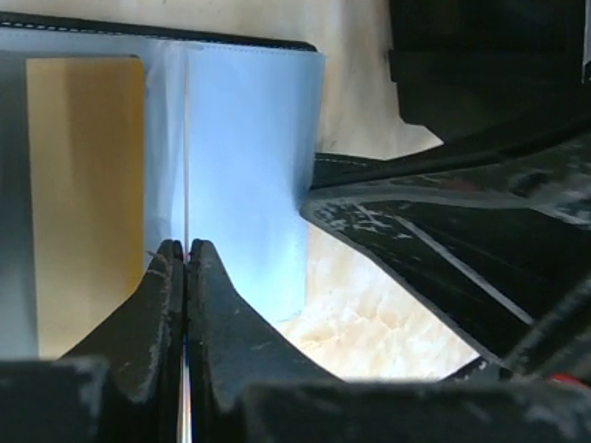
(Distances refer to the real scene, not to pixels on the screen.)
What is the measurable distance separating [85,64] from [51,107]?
1.5 centimetres

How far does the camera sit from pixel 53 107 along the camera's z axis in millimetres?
150

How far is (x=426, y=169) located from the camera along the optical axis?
0.19m

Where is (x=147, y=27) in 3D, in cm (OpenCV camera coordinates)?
(-4.3, -5.6, 17.1)

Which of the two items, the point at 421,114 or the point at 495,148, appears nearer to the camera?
the point at 495,148

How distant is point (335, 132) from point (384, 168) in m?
0.06

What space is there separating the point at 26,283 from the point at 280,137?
0.326ft

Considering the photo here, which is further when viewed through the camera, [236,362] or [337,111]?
[337,111]

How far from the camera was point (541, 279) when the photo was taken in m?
0.19

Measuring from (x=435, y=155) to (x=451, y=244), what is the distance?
0.03 meters

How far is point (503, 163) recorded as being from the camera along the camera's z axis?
0.17 m

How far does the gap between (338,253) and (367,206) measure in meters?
0.08

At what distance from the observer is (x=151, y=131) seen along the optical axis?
17.6 cm

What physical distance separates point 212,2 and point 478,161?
0.09 m

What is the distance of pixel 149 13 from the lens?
172 millimetres

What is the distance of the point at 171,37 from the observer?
0.18 metres

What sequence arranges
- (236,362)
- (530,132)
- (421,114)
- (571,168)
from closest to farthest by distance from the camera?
(236,362)
(571,168)
(530,132)
(421,114)

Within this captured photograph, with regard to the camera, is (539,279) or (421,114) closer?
(539,279)

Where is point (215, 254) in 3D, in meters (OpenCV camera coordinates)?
(-0.018, 0.007, 0.136)

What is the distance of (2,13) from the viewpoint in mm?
135

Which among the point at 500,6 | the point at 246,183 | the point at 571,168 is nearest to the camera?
the point at 571,168

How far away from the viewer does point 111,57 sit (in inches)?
6.29

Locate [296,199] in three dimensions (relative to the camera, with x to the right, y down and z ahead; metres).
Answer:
(-0.001, -0.008, 0.224)
